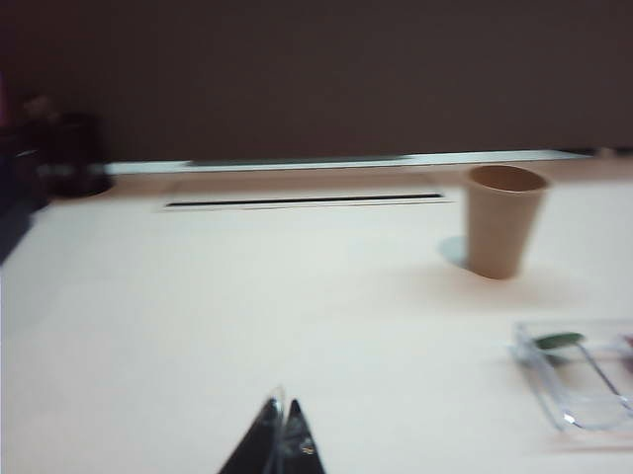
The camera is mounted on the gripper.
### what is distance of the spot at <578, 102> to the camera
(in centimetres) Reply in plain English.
Roughly 68.7 cm.

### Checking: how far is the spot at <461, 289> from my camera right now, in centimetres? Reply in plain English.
Around 41.0 cm.

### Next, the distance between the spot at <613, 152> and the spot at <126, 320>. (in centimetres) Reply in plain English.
About 77.0 cm, straight-line.

